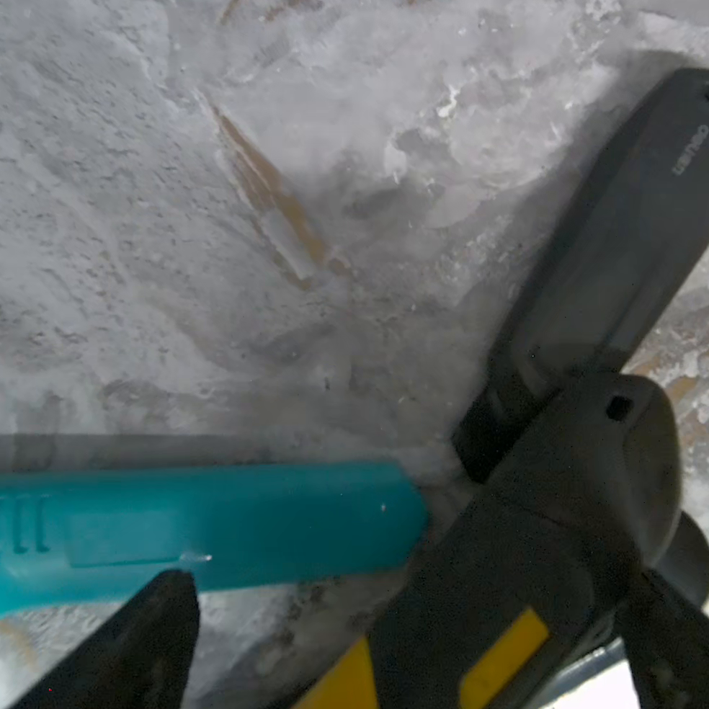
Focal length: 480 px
The gap from the gripper tips to the slim teal plastic cutter is around 0.072 metres.
